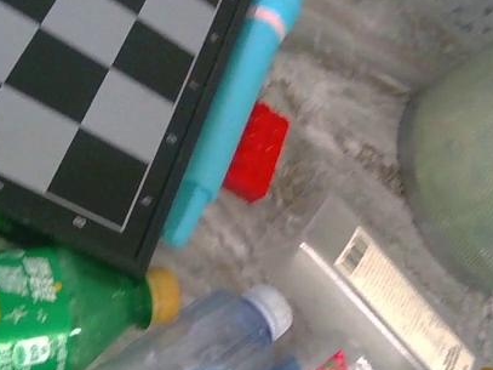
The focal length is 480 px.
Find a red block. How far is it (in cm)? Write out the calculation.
Position in the image: (253, 166)
Edges: (241, 197), (275, 113)
Span in pixels = sqrt((275 - 241)**2 + (197 - 113)**2) = 91 px
Real span ~ 6.4 cm
Distance from the camera = focal length * real span / span in pixels = 480 * 6.4 / 91 = 33.8 cm
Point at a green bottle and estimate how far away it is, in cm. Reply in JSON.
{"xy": [24, 318], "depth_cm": 18.5}
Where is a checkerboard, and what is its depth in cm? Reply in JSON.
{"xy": [24, 73], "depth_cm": 23.1}
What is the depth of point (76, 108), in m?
0.24
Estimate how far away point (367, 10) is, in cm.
44.6
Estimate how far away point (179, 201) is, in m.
0.27
